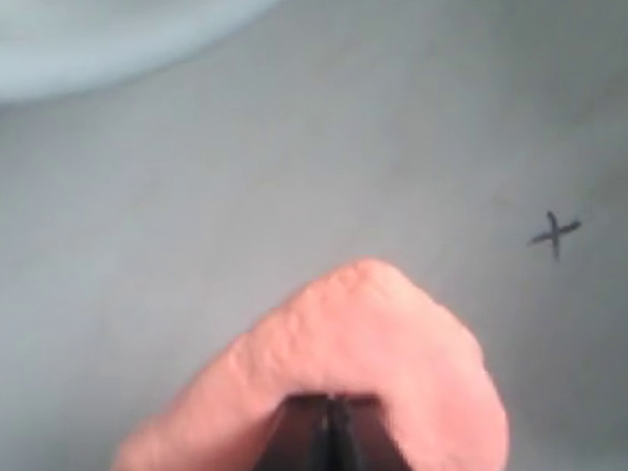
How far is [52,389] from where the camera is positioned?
6.49 inches

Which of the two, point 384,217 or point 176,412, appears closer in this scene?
point 176,412

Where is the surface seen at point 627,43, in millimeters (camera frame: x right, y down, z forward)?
(59, -36, 153)

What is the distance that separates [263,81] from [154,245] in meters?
0.038

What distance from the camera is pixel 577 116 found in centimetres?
15.6

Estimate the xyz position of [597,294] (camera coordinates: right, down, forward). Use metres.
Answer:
(0.057, 0.012, 0.162)

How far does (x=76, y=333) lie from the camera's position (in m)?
0.163

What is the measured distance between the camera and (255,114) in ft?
0.509

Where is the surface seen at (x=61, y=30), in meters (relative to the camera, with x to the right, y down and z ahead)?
(-0.034, -0.027, 0.110)

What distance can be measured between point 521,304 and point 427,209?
2.7 centimetres

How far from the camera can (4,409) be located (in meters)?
0.166

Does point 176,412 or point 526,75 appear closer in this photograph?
point 176,412

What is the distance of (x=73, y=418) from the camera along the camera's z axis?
0.545 feet

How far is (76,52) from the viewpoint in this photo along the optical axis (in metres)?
0.104

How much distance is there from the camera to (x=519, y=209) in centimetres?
15.9

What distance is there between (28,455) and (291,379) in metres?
0.077

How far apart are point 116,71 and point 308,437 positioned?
5.2 cm

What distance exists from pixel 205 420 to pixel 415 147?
6.8 centimetres

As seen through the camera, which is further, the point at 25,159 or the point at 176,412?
the point at 25,159

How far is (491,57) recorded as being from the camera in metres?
0.154

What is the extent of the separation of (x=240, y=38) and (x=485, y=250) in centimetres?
6.2
